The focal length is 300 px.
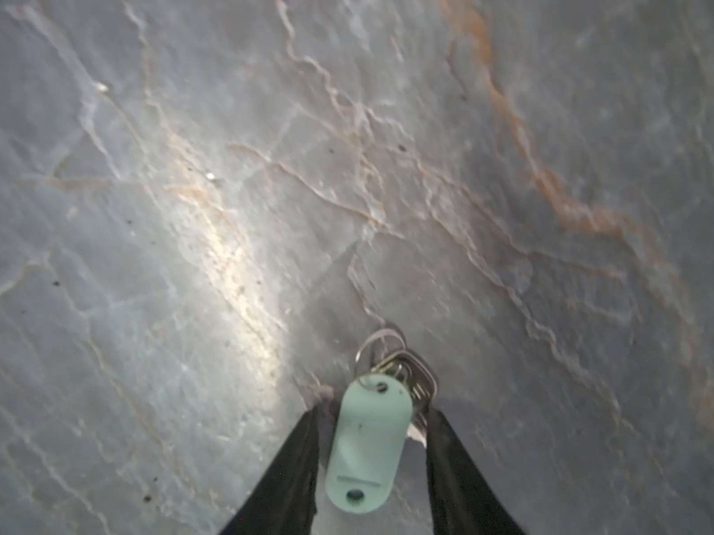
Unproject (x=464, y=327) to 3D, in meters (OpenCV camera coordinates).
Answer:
(0.034, 0.018, 0.094)

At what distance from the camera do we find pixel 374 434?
9.4 cm

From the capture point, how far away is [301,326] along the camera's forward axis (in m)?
0.094

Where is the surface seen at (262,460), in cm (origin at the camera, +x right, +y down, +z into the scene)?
(-3.1, 6.0, 10.3)

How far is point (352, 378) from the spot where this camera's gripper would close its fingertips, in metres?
0.015

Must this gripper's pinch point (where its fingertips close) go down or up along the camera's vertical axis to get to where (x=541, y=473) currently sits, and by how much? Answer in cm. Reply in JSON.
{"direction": "down", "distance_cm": 2.0}

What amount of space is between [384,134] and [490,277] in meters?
0.051

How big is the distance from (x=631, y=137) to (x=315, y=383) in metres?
0.117

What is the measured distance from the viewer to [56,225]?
0.290 feet

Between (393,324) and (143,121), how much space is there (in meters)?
0.088

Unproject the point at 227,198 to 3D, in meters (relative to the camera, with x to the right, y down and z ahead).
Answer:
(-0.037, -0.019, 0.086)

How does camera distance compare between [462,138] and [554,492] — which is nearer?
[462,138]

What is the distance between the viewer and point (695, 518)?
0.355 feet

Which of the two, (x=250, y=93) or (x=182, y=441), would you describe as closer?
(x=250, y=93)

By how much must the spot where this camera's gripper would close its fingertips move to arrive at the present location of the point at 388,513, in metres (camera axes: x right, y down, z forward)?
(0.007, 0.033, 0.011)

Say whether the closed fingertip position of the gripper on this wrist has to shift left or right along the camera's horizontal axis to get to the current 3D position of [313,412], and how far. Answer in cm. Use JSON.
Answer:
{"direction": "left", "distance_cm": 1.7}

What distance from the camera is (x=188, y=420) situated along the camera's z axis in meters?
0.100

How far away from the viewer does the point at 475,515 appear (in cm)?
5.8

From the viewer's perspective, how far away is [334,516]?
10.7 cm

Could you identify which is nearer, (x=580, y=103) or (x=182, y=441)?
(x=580, y=103)

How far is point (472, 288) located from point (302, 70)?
0.076 m

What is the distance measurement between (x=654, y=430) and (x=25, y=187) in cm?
20.8

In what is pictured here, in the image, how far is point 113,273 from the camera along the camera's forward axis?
0.299ft

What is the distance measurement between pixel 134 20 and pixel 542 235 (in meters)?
0.124

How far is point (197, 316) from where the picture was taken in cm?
9.3
